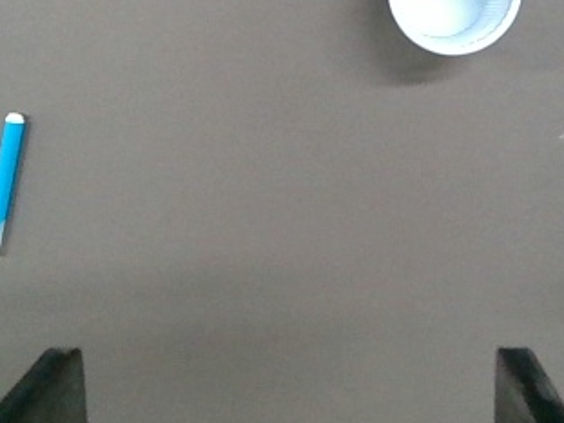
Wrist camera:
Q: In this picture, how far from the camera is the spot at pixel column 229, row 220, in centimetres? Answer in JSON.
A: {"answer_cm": 62.3}
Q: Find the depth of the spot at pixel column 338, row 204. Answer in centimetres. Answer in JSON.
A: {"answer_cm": 60.7}
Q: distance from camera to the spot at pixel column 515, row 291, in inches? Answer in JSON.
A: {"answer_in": 23.9}
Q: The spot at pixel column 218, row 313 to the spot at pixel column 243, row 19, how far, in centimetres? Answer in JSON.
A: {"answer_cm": 26.1}
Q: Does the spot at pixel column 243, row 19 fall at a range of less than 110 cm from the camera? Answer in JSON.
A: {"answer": true}
